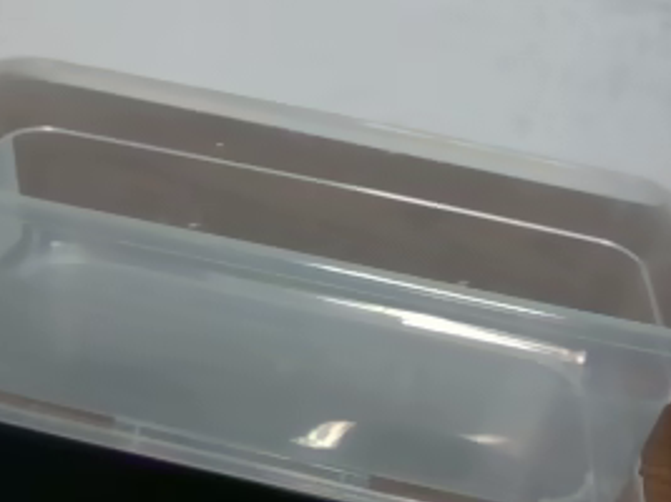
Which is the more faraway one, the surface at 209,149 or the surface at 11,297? surface at 209,149
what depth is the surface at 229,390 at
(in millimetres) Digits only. 313
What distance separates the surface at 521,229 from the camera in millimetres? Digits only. 387
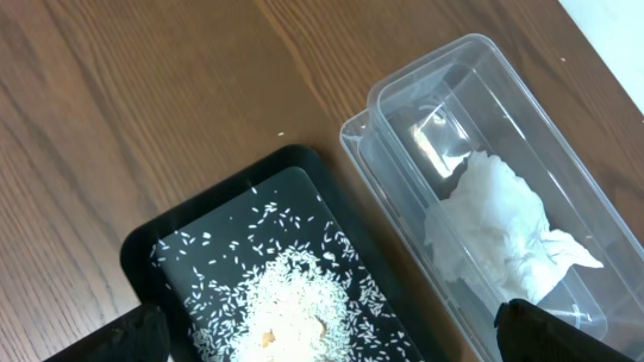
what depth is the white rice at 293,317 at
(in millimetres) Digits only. 348
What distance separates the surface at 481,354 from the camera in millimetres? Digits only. 364
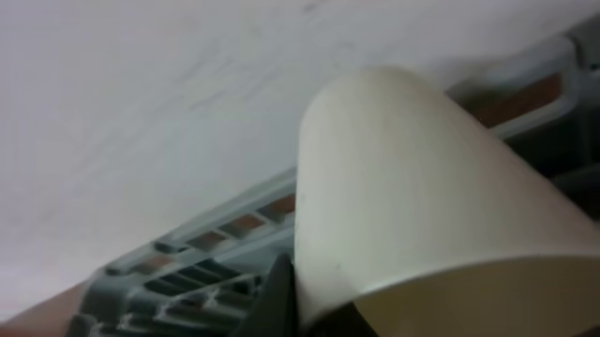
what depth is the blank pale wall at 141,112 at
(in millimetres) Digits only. 272
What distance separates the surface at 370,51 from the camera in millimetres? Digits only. 224
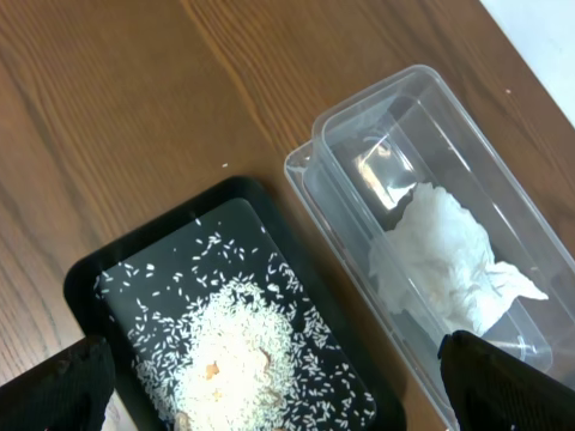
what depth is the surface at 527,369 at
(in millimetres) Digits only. 72
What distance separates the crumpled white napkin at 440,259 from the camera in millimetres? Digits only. 376
